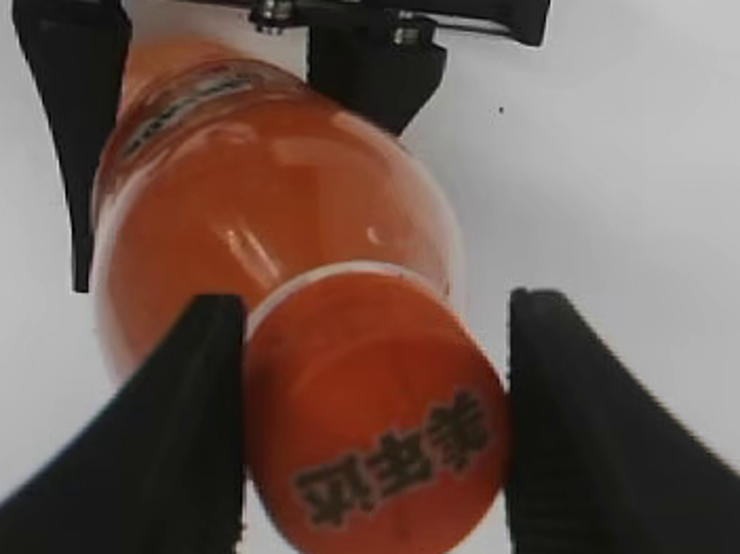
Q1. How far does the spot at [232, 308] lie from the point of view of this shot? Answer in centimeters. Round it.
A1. In this image, the depth of the spot at [232, 308] is roughly 11 centimeters.

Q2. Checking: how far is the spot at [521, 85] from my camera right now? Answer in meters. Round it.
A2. The range from the camera to the spot at [521, 85] is 0.36 meters.

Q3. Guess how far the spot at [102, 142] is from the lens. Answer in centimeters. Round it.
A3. In camera coordinates, the spot at [102, 142] has a depth of 23 centimeters.

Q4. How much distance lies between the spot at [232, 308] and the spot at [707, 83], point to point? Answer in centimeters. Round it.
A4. As the crow flies, the spot at [232, 308] to the spot at [707, 83] is 31 centimeters.

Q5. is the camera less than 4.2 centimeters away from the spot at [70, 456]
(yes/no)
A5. no

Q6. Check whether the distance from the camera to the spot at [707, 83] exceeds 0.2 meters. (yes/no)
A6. yes

